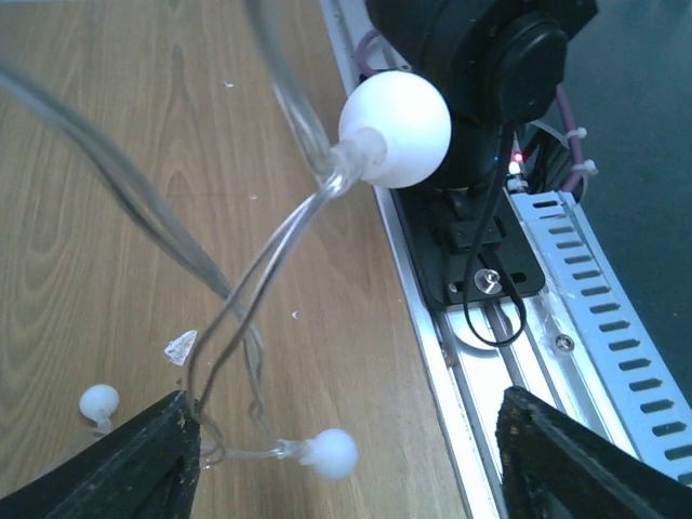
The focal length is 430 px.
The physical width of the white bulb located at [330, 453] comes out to 2 cm.
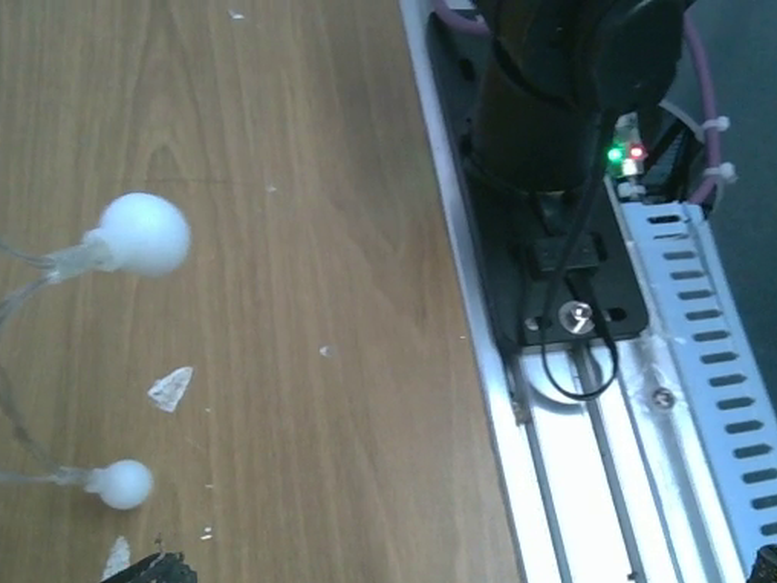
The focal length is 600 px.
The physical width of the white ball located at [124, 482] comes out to 2 cm.
